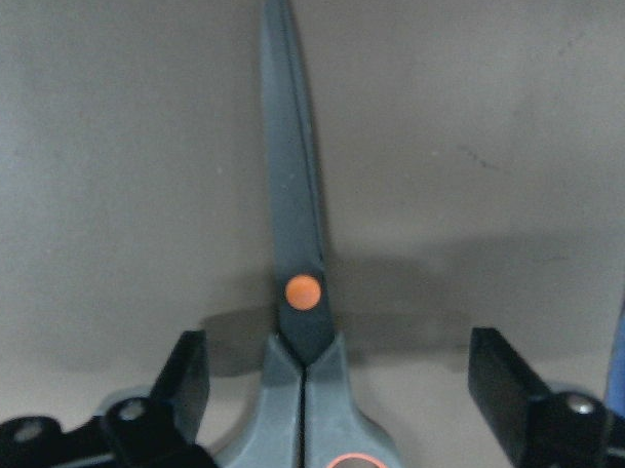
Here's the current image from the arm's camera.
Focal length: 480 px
Question: Required end-effector translation to the scissors @ [307, 426]?
Answer: 10 millimetres left, 18 millimetres down, 20 millimetres back

